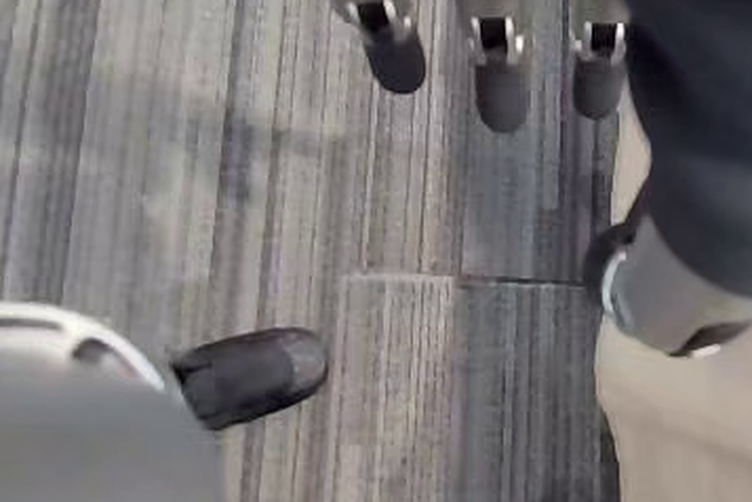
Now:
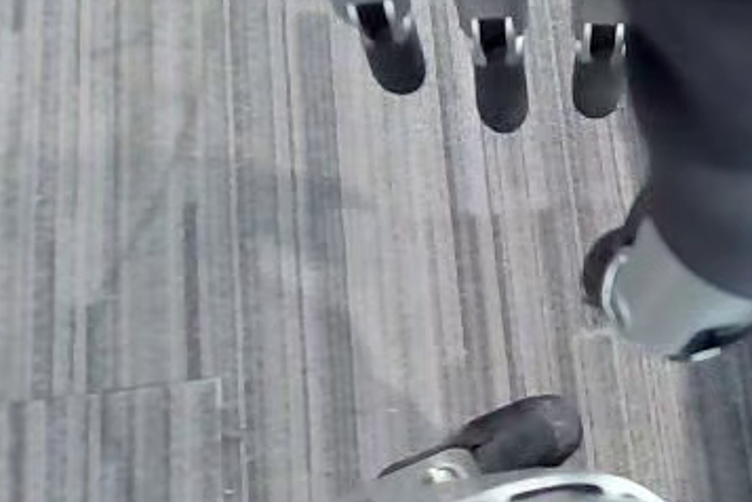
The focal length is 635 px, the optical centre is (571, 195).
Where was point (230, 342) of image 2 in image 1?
out of view
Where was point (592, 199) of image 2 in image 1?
[396, 137]
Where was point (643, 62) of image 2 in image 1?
on the gripper
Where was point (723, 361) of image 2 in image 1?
[499, 326]
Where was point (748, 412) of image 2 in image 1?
[514, 380]
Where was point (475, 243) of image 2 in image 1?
[246, 157]
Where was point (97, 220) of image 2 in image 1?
out of view
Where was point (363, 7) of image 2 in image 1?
on the gripper
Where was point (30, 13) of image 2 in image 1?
out of view
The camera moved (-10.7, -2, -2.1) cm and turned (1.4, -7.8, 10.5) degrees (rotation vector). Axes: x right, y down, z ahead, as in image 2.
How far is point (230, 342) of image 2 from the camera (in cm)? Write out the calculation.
In image 1: out of view, so can't triangulate
Depth by eye ≈ 51.7 cm
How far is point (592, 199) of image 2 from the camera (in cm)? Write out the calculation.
In image 1: (396, 137)
Lens distortion: small
Corrected for the turn = (396, 137) rotated by (-1.4, 7.8, -10.5) degrees = (480, 178)
Disparity in x = 480 - 592 = -112 px
Pixels from centre = 480 - 571 = -91 px
Depth = (focal length · move right - pixels from centre · move ahead) / disparity = (635 · (-10.7) - (-91) · (-2.1)) / (-112) = (-6794.5 - 191.1) / (-112) = -6985.6 / (-112) = 62.4 cm
